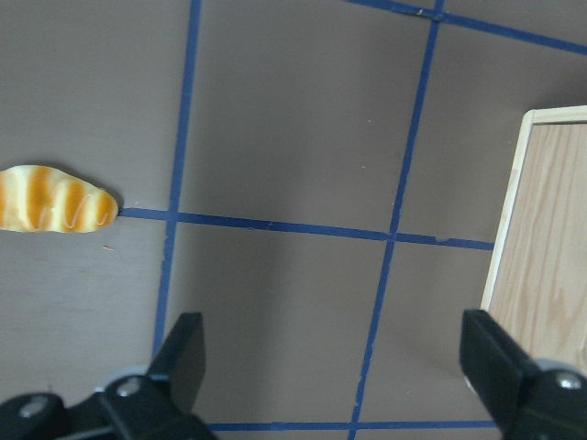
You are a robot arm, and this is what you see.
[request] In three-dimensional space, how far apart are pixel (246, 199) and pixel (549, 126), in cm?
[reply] 32.9 centimetres
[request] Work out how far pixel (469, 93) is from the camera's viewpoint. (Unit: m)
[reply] 0.472 metres
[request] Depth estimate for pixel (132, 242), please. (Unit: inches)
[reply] 17.2 inches
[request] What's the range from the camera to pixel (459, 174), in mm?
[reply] 491 millimetres
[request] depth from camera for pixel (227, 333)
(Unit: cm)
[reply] 47.6 centimetres
